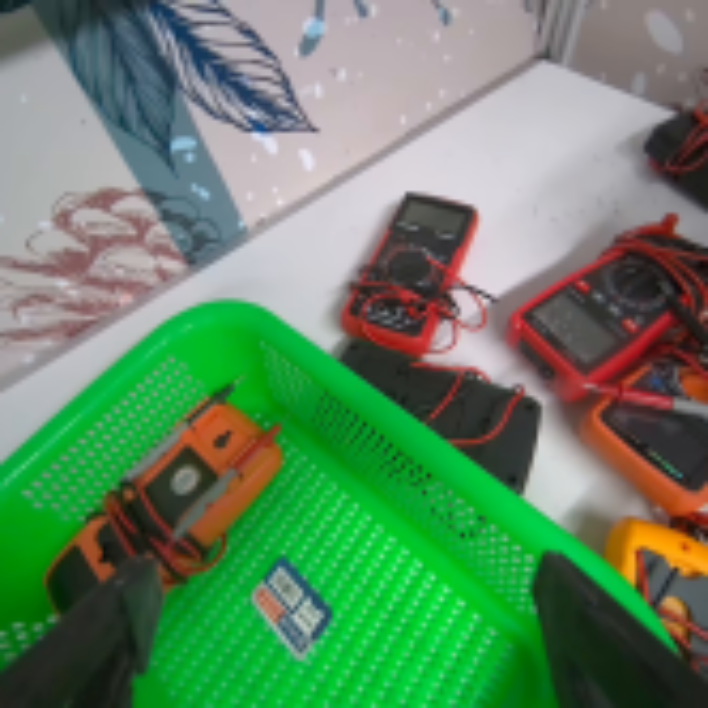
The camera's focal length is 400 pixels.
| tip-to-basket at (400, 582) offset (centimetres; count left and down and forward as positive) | -3.8, 18.0, 11.9 |
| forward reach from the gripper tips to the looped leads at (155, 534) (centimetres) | 12.7 |
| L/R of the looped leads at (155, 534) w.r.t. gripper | left |
